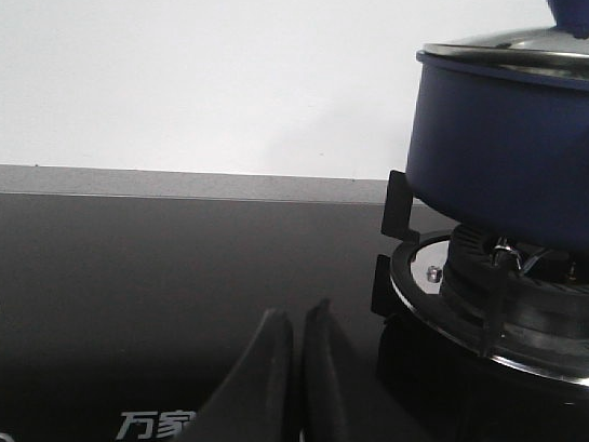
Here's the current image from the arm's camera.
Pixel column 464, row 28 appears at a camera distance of 54.5 cm.
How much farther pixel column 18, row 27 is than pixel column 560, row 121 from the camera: 24.3 cm.
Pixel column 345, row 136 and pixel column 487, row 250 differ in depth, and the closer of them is pixel column 487, row 250.
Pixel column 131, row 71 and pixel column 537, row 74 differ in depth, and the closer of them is pixel column 537, row 74.
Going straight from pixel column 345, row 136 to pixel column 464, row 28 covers 16.4 cm.
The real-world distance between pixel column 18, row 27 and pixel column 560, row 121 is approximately 46.6 cm.
